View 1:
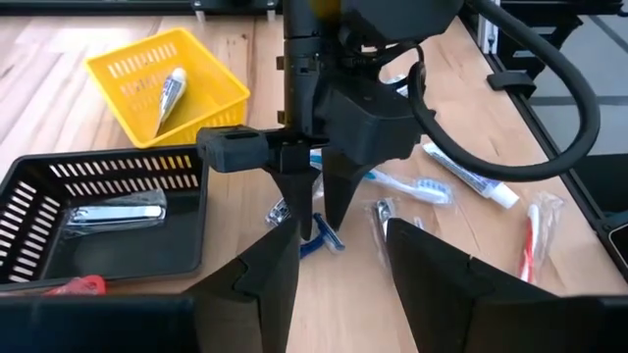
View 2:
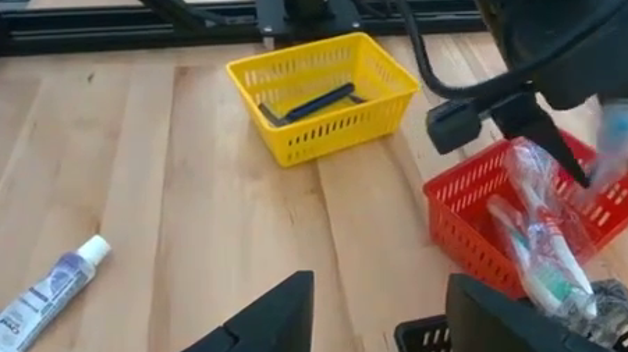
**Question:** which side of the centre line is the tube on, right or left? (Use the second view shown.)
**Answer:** left

